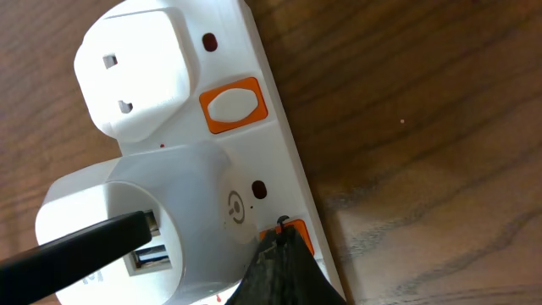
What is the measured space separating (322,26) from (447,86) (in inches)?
2.04

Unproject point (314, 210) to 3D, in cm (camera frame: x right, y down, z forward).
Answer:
(1.9, 2.4, 11.1)

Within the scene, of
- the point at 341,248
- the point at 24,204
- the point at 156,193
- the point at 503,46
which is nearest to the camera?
the point at 156,193

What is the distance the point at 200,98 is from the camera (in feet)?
0.32

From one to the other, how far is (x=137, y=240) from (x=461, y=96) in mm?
114

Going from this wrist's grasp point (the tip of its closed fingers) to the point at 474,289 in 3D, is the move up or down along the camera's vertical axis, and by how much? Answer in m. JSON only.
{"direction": "down", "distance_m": 0.019}

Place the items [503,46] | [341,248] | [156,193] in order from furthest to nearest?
[341,248] > [503,46] > [156,193]

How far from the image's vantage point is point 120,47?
0.10 m

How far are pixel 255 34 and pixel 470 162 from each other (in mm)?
94

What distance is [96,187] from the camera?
2.98 inches

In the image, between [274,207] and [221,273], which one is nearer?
[221,273]

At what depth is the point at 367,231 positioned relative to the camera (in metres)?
0.11

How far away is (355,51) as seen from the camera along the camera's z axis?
0.11 m

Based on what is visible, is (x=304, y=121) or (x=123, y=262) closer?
(x=123, y=262)

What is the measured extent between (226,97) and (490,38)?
0.09m

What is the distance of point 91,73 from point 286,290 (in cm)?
10.5

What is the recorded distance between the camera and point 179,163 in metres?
0.07

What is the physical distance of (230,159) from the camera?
0.10 meters

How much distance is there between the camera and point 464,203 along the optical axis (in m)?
0.10

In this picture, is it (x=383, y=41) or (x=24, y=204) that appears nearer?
(x=383, y=41)

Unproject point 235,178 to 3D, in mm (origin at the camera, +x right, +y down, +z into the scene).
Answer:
(-11, 9, 90)

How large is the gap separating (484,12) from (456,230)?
0.259ft

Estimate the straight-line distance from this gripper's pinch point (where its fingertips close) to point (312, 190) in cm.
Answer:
3.5

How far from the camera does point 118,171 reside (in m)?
0.08

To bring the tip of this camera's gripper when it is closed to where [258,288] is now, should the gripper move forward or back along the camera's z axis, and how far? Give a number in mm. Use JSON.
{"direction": "back", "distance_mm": 35}

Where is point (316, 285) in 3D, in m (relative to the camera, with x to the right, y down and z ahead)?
(0.010, 0.030, 0.060)

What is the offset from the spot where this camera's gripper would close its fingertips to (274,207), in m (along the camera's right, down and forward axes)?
(0.003, -0.015, 0.005)
